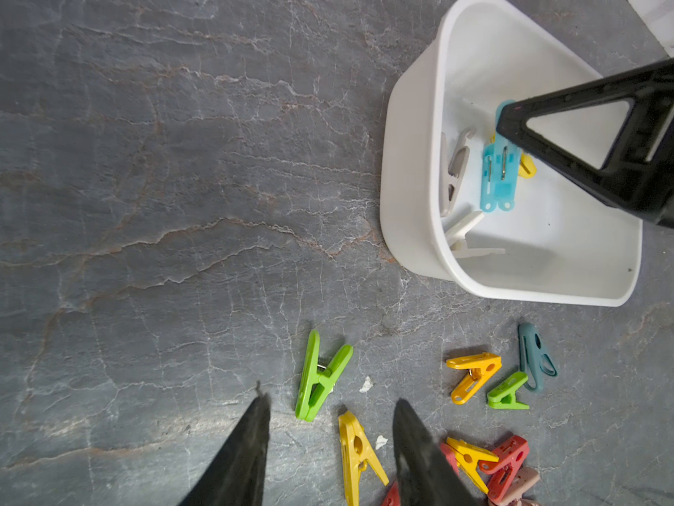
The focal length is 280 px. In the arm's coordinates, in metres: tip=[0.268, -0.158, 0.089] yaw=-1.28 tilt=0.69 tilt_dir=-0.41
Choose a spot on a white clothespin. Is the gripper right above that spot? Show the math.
White clothespin: at (455, 235)
Going straight down, the gripper lands at: (264, 347)
Gap right in the picture: about 0.139 m
Gap up in the picture: about 0.064 m
Picture right, in the arm's axes = (cos(yaw), sin(yaw)) = (cos(-1.28), sin(-1.28)) = (0.287, -0.958)
Picture up, in the arm's axes = (-sin(yaw), cos(yaw)) = (0.958, 0.287)
Move = gap right * picture right + gap up * picture up = 0.139 * (0.287, -0.958) + 0.064 * (0.958, 0.287) = (0.101, -0.115) m
Goal = tip + move = (0.268, -0.158) + (0.101, -0.115) = (0.369, -0.273) m
Length of the move = sqrt(0.101^2 + (-0.115)^2) = 0.153 m
Lined up (within 0.02 m)? 0.153 >= 0.02, so no
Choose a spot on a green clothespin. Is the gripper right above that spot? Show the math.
Green clothespin: at (503, 394)
Going straight down, the gripper lands at: (264, 347)
Gap right in the picture: about 0.204 m
Gap up in the picture: about -0.062 m
Picture right, in the arm's axes = (cos(yaw), sin(yaw)) = (cos(-1.28), sin(-1.28)) = (0.287, -0.958)
Picture up, in the arm's axes = (-sin(yaw), cos(yaw)) = (0.958, 0.287)
Move = gap right * picture right + gap up * picture up = 0.204 * (0.287, -0.958) + (-0.062) * (0.958, 0.287) = (-0.001, -0.213) m
Goal = tip + move = (0.268, -0.158) + (-0.001, -0.213) = (0.267, -0.371) m
Length of the move = sqrt((-0.001)^2 + (-0.213)^2) = 0.213 m
Lined up (within 0.02 m)? 0.213 >= 0.02, so no
